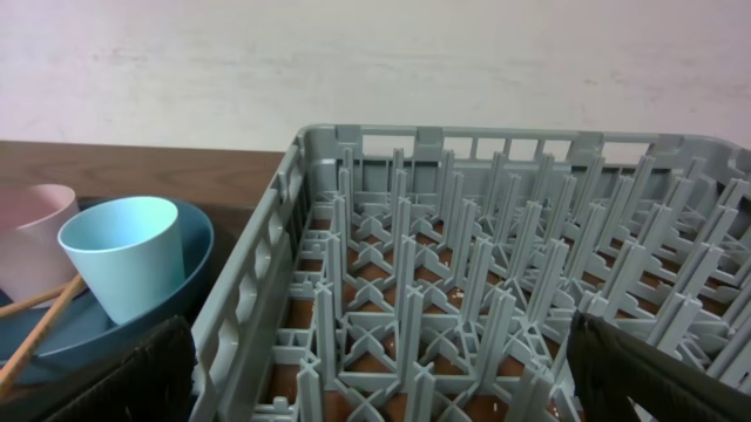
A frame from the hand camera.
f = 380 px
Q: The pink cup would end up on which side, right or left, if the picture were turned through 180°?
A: right
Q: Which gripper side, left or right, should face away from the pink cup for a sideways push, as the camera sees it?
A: right
